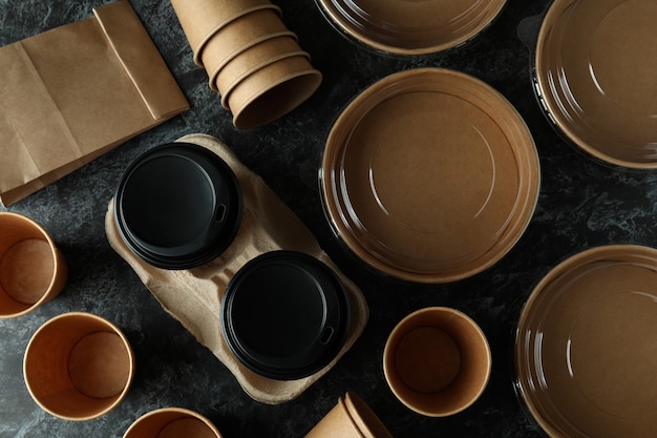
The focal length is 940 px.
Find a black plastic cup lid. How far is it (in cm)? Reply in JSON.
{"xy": [284, 315], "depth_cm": 65.0}
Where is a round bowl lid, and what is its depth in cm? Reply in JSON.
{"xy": [429, 175], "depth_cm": 67.3}
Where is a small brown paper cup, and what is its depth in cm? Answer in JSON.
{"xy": [78, 366], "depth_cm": 70.5}
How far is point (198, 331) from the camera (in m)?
0.687
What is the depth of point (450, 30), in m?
0.671
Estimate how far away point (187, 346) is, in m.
0.708
